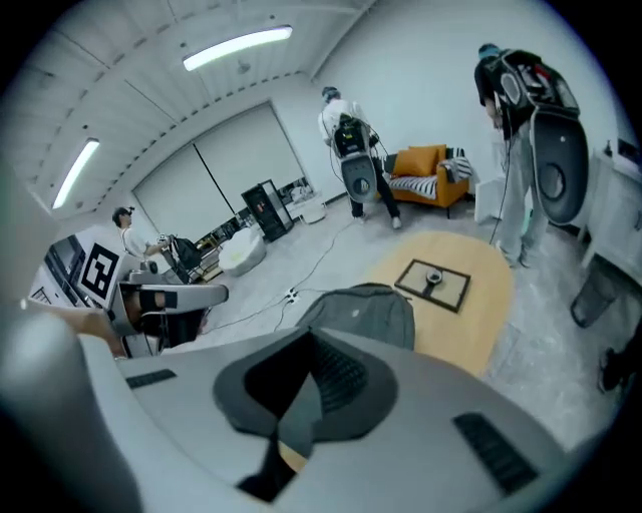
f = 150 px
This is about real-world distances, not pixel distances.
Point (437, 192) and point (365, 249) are 90 cm apart.
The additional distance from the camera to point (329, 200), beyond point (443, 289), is 276 cm.
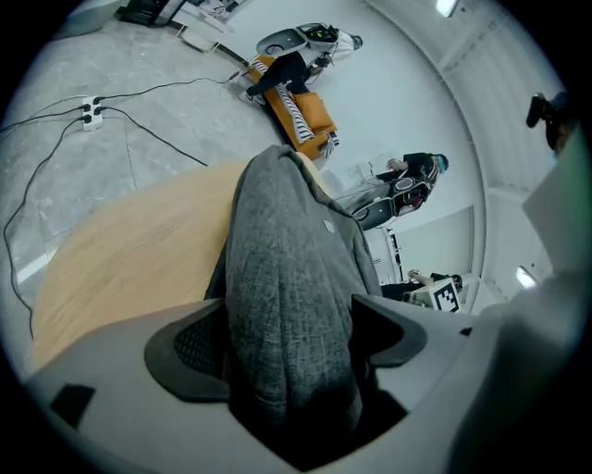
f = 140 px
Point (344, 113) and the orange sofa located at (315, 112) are 47 cm apart.
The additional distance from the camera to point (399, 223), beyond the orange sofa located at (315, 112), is 44 cm.
